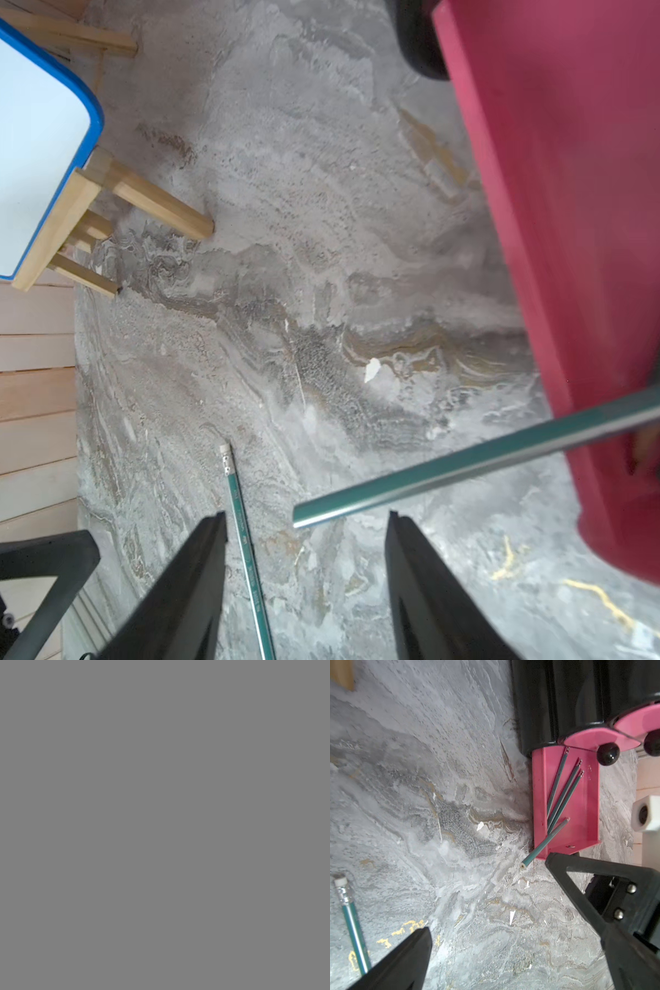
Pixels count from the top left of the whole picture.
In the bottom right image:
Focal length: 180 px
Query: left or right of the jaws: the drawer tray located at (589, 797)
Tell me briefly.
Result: The answer is right.
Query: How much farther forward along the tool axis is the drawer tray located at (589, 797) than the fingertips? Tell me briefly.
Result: Estimated 287 mm.
